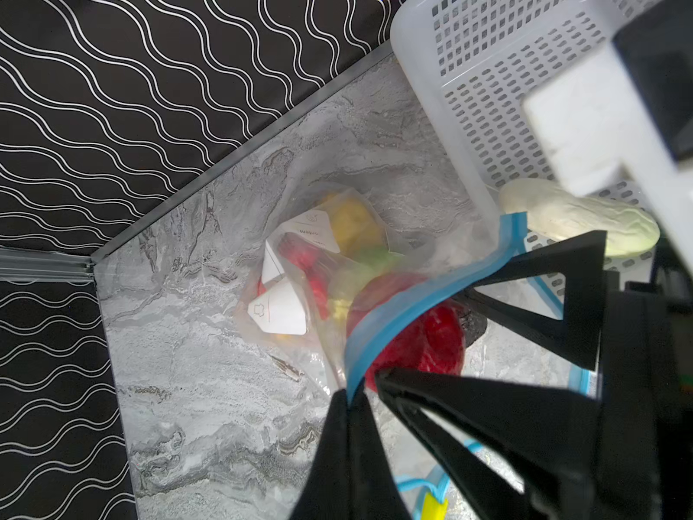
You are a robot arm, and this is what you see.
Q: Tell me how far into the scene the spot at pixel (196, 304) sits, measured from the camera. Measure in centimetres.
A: 44.5 centimetres.
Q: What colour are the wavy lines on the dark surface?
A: The wavy lines are white.
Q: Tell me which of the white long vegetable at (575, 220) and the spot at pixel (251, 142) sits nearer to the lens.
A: Looks like the white long vegetable at (575, 220).
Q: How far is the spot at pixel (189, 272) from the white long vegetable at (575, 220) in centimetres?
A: Roughly 49.3 centimetres in a straight line.
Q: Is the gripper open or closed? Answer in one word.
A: Open
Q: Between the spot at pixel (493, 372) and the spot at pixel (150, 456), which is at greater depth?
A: The spot at pixel (150, 456) is further.
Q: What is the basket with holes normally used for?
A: It is normally used for holding or storing things.
